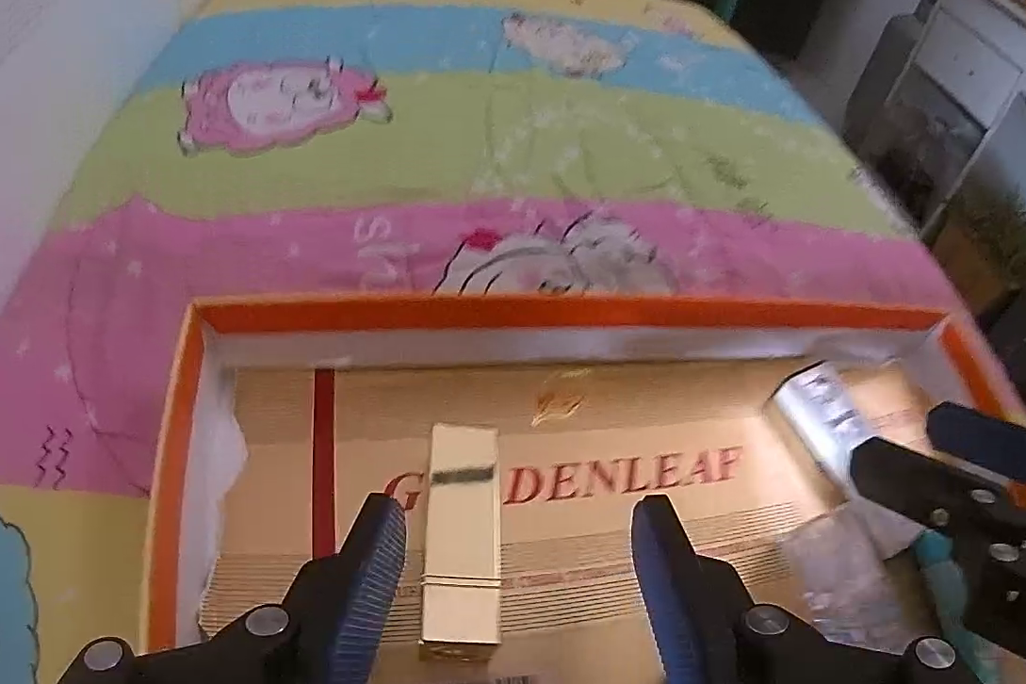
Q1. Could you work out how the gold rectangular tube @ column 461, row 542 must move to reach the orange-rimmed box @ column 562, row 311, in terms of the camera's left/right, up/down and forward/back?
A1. 2.7 cm right; 5.7 cm up; 4.2 cm forward

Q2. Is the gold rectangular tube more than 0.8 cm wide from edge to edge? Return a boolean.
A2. true

